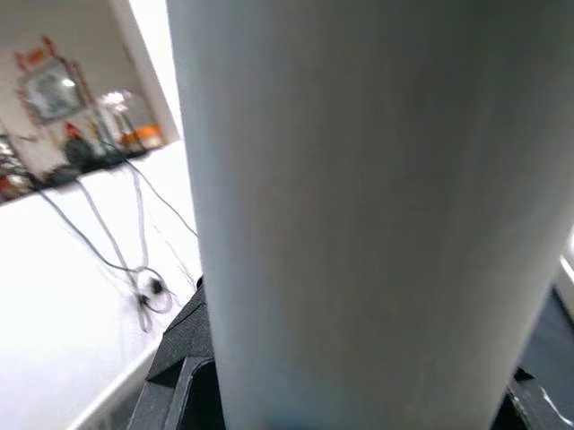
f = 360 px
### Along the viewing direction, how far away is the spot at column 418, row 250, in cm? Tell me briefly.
The depth is 5 cm.

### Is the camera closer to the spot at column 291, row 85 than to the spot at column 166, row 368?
Yes.

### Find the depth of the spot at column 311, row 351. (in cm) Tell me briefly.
I'd say 5 cm.

